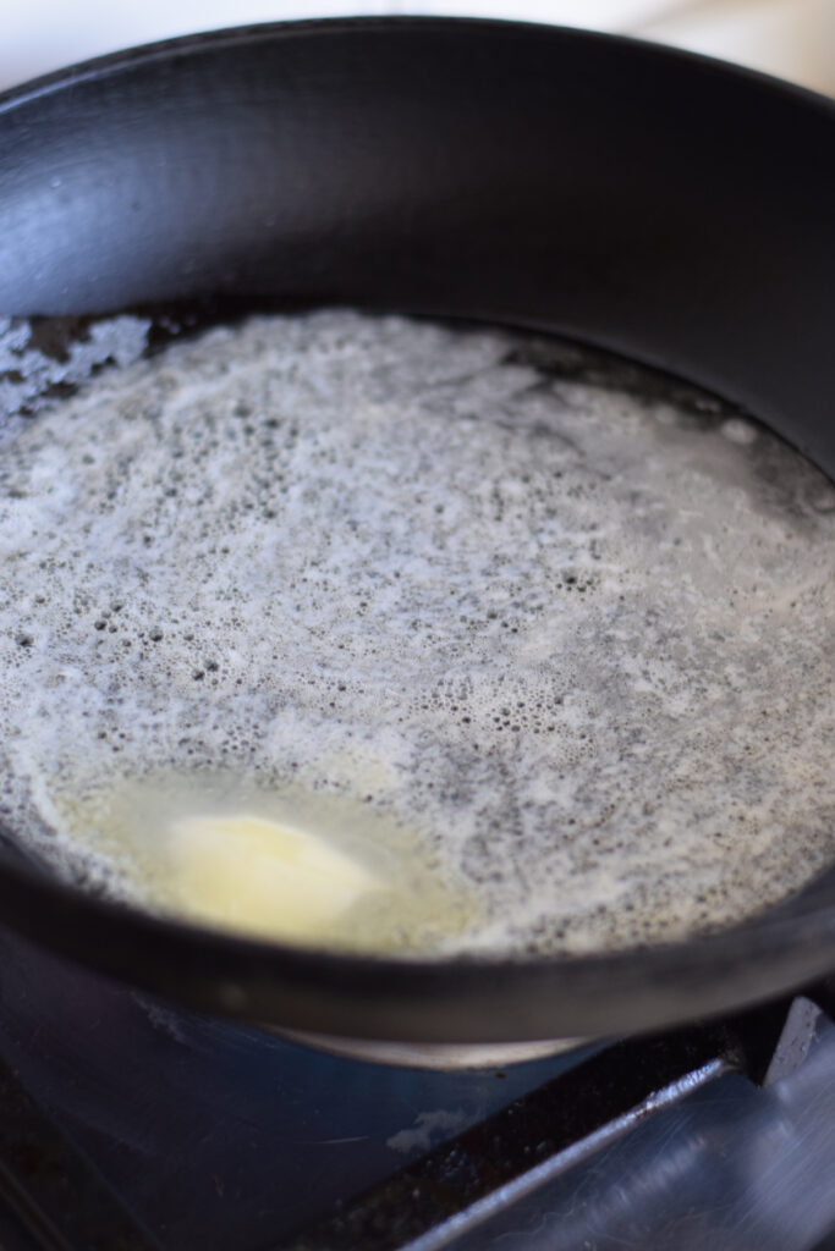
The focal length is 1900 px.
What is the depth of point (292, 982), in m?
0.301
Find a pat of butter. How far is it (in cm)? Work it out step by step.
Location: (263, 875)
Edge pixels: (170, 854), (375, 887)
Size in pixels = sqrt((375 - 170)**2 + (887 - 854)**2) = 208 px
Physical size ~ 4.3 cm
Distance from the camera = focal length * physical size / size in pixels = 1900 * 4.3 / 208 = 39.3 cm
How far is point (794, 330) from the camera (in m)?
0.520
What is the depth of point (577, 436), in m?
0.520
